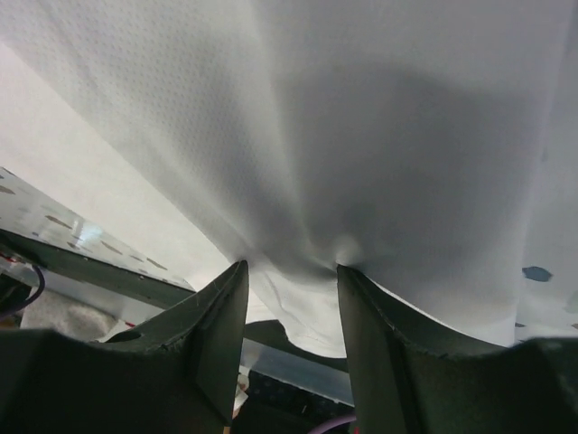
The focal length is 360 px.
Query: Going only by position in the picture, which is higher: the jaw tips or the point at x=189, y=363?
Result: the jaw tips
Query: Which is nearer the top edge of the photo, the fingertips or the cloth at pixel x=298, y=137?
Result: the cloth at pixel x=298, y=137
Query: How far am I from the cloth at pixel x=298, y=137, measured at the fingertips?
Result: approximately 2.7 inches
